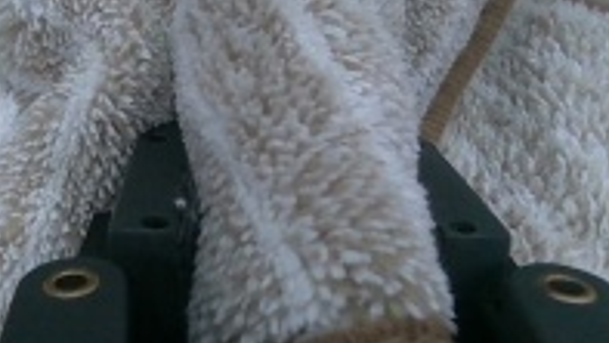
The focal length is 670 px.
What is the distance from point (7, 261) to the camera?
0.270 feet

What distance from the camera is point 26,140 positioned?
90mm

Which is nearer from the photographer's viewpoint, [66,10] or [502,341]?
[502,341]

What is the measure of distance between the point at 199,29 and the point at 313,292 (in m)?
0.042

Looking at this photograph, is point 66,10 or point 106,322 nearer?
point 106,322

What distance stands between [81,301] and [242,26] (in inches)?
1.59

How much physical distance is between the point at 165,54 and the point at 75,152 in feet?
0.063

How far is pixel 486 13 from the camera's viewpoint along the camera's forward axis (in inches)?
4.86

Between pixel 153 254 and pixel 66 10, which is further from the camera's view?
pixel 66 10

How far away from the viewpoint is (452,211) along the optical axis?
0.268 ft

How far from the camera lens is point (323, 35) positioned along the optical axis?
0.084m

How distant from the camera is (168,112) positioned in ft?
0.310

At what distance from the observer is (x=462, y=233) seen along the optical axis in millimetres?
79

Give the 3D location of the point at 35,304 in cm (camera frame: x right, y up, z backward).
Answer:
(-2.7, -1.3, -6.5)

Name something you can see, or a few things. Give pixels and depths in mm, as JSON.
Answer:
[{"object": "bunched beige-and-white striped terry cloth", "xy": [313, 97], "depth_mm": 79}]

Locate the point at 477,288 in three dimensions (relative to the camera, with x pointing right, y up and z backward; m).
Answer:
(0.019, -0.013, -0.077)

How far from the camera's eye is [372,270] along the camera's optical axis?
6.6 cm
